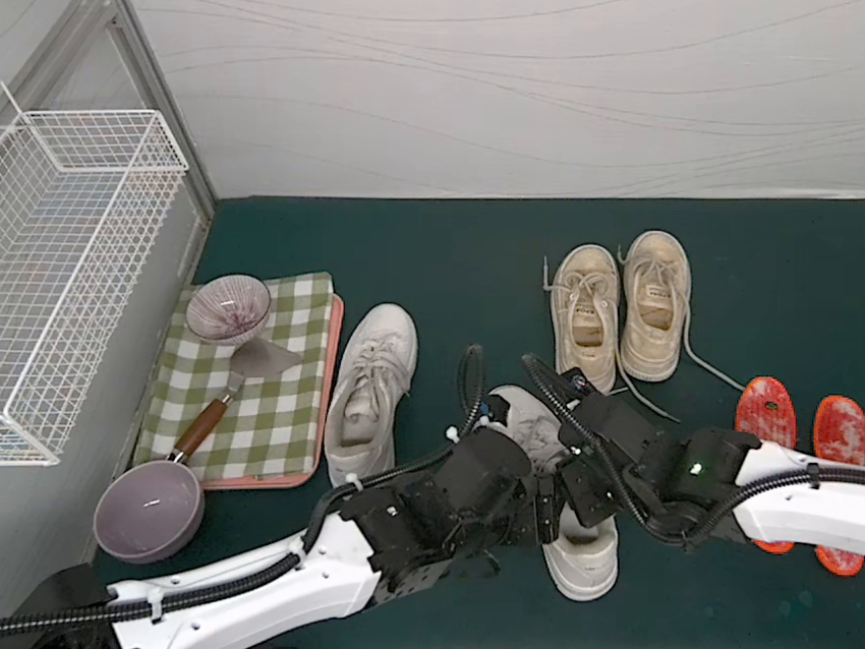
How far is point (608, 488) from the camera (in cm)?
64.0
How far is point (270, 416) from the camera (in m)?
0.985
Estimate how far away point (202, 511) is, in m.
0.861
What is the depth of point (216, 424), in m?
0.967
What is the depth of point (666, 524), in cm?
59.2
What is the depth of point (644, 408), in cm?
100.1
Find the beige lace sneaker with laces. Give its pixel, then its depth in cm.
(657, 282), 105.2 cm
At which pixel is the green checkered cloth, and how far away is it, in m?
(274, 428), 0.966 m
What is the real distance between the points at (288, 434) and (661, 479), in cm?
54.6
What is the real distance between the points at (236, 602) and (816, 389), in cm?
77.9
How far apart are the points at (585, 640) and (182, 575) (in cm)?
48.8
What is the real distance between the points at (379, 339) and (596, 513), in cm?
39.4
